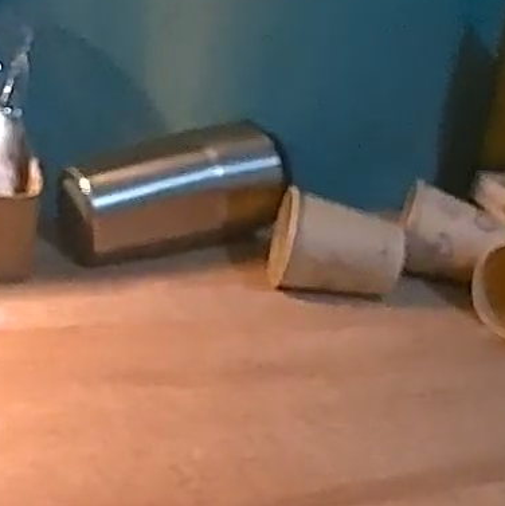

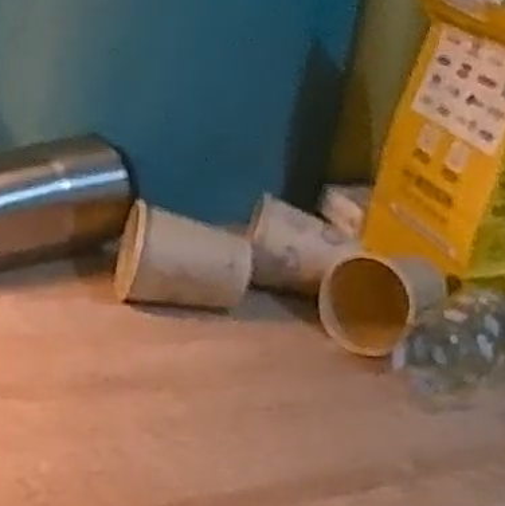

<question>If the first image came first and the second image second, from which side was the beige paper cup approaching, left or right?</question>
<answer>Right.</answer>
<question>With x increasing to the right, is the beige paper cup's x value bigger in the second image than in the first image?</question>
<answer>No.</answer>
